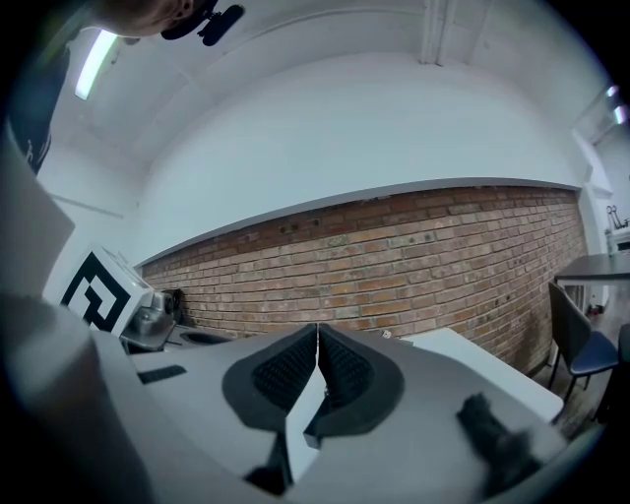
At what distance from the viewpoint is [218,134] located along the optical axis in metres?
0.972

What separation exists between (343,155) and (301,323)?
2.834ft

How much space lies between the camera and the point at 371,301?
2.147ft

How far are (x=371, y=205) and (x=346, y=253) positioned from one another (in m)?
0.278

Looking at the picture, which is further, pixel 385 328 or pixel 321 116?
pixel 321 116

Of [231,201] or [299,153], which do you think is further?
[231,201]

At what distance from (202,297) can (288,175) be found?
3.424ft

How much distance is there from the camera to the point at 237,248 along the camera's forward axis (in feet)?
2.901

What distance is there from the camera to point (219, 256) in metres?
0.920

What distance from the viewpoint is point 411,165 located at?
1.809 ft

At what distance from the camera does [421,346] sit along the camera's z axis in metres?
0.469

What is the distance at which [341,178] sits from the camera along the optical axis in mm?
623

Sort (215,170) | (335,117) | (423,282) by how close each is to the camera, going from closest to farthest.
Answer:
(423,282) → (335,117) → (215,170)

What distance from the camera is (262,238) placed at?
0.844 m

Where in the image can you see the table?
(472, 358)

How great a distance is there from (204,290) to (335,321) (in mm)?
950

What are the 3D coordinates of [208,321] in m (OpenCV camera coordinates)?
(-0.789, 0.509, 0.883)

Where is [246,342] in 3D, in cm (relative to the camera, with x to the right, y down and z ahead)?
(-3.8, 4.9, 6.9)
